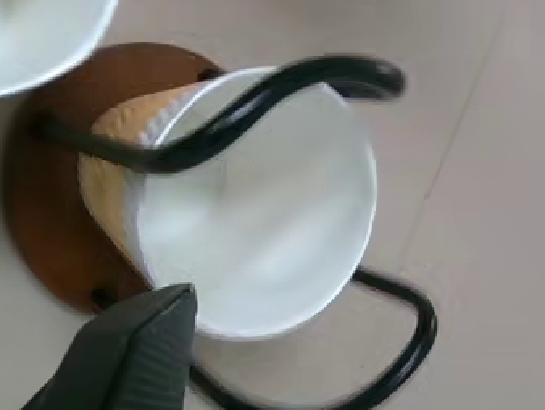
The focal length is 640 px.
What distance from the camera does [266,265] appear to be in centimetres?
20.3

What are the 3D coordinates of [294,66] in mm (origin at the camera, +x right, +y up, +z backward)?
(6, 36, -167)

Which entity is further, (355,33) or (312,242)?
(355,33)

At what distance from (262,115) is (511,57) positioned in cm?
25.6

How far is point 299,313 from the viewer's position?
0.197 meters

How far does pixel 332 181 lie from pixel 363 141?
0.054 ft

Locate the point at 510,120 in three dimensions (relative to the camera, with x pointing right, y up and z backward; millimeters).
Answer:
(141, 50, -370)

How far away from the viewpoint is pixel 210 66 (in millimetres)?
258

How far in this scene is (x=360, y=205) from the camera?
201mm

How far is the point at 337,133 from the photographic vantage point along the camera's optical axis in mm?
195

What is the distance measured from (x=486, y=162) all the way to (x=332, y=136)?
19.9 cm

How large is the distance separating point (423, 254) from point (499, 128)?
0.291 feet

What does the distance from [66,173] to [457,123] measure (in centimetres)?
21.2

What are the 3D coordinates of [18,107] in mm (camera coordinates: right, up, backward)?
(-84, 32, -220)

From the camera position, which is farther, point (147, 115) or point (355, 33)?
point (355, 33)

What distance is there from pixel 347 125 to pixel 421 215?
0.532 feet

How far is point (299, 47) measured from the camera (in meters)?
0.283

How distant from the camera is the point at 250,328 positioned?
190 mm

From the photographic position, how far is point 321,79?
18.0 centimetres

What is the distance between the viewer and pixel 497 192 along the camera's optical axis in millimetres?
375
